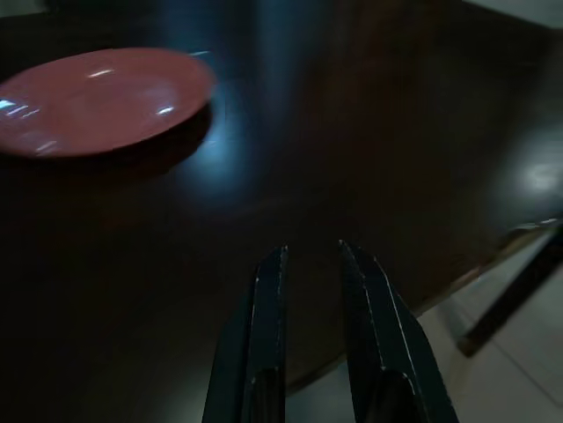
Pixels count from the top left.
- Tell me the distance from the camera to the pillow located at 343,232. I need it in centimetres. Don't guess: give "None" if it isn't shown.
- None
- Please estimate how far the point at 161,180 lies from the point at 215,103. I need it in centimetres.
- approx. 12.1 cm
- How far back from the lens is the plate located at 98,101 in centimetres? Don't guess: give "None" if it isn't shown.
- approx. 34.4 cm
